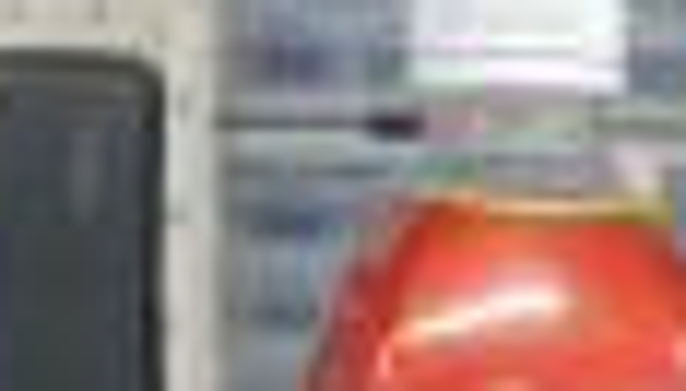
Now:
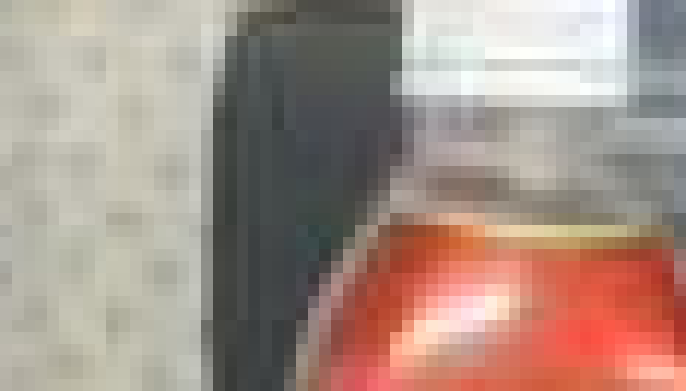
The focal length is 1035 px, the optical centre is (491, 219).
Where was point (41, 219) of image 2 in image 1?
out of view
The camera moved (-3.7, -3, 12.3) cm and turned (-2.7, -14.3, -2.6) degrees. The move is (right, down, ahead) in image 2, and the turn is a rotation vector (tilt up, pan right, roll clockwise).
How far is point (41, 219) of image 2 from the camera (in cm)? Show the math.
Match in image 1: out of view, so can't triangulate
Depth by eye ≈ 44.7 cm
